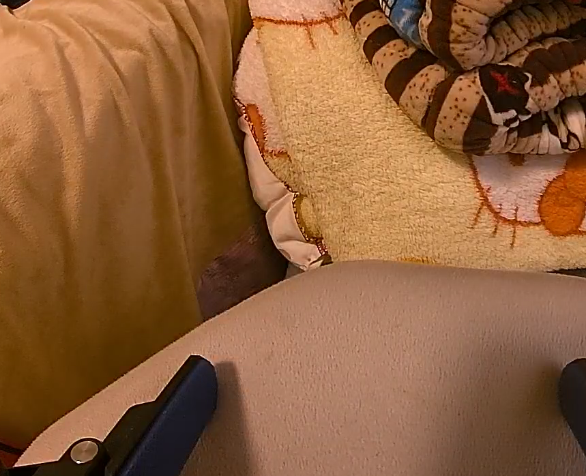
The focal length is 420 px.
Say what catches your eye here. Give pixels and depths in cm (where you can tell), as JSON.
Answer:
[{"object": "tan cushion", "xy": [52, 154], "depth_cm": 16.3}, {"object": "rolled brown striped garment", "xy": [541, 37]}, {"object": "yellow Hello Kitty fleece", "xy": [460, 194], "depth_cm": 18.3}, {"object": "grey rounded panel", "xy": [413, 446]}]

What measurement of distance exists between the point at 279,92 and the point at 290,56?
0.072 feet

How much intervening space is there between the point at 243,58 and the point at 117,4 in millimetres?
92

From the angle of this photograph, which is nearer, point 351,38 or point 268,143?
point 351,38

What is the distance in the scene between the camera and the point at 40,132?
0.16 meters

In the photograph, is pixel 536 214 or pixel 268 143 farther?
pixel 268 143

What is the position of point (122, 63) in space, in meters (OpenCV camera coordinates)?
(-0.094, -0.090, 0.195)

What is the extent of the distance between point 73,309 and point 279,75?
156 millimetres

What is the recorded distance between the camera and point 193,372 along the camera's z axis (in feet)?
0.36

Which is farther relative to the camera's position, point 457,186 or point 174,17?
point 174,17

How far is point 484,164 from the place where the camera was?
17.8cm

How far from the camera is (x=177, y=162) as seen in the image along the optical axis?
0.22 m

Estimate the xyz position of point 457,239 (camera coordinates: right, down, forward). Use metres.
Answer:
(0.077, 0.001, 0.186)

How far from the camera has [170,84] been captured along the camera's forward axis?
21.2 cm

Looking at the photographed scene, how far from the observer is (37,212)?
157 mm

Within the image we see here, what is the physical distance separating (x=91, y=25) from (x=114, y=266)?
0.455 feet

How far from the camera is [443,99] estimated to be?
15.0 centimetres

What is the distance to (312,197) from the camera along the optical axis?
21.6 centimetres
